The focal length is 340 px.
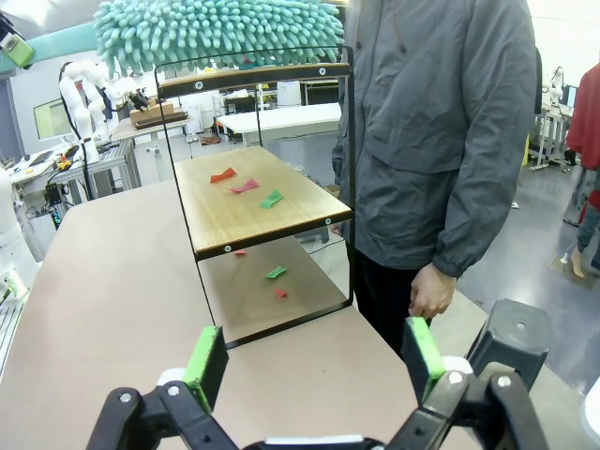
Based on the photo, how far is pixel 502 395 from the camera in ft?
0.264

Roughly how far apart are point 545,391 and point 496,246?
1.251 meters

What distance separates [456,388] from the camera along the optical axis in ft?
0.292

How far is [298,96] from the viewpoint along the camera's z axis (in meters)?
5.452

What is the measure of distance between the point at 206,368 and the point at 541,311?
127.4 cm

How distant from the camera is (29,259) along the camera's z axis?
785 millimetres

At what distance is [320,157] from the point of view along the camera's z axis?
322.7 centimetres

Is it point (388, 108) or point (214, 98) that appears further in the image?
point (214, 98)

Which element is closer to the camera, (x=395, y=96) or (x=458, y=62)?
(x=458, y=62)

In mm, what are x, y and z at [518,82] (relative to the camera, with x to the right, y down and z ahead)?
(292, -201, 355)

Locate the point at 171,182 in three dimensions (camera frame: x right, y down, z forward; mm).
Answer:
(-434, -169, 1069)

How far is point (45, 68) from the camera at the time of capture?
376.9 cm

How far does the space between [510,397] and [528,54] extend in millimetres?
460

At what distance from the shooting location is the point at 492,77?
14.57 inches

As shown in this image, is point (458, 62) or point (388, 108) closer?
point (458, 62)

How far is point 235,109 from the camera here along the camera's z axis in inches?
207.50

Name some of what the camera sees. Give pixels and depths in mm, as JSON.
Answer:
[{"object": "person", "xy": [442, 123], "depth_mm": 454}]

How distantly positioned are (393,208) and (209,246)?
324 millimetres
